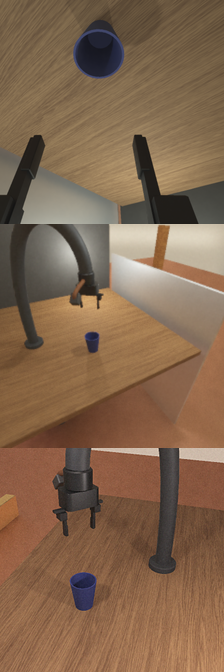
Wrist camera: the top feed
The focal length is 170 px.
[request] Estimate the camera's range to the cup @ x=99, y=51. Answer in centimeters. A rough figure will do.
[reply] 30 centimeters
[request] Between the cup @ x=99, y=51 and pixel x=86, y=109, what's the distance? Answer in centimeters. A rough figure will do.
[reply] 16 centimeters
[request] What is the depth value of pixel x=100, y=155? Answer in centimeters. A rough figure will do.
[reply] 55 centimeters
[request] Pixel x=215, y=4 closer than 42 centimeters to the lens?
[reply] Yep
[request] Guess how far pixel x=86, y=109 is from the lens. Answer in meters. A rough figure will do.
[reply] 0.41 meters
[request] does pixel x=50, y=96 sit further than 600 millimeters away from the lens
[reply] Nope
